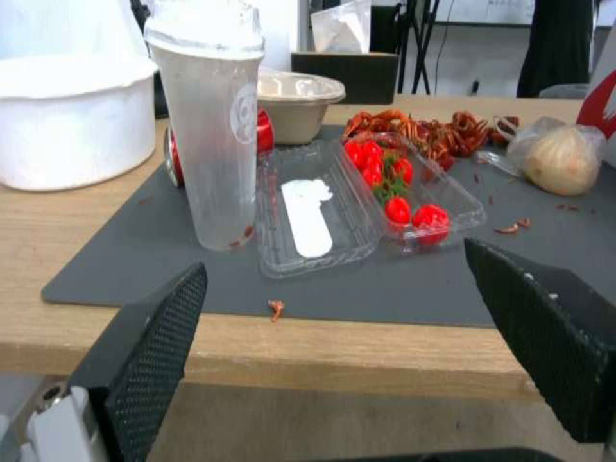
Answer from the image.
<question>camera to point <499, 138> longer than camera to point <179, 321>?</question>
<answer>Yep.</answer>
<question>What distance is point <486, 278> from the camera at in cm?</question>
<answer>10.5</answer>
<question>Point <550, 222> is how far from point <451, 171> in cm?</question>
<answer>12.8</answer>
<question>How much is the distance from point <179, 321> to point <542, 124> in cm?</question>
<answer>48.8</answer>
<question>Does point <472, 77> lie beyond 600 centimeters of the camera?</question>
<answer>Nope.</answer>
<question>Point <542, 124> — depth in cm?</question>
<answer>41.0</answer>
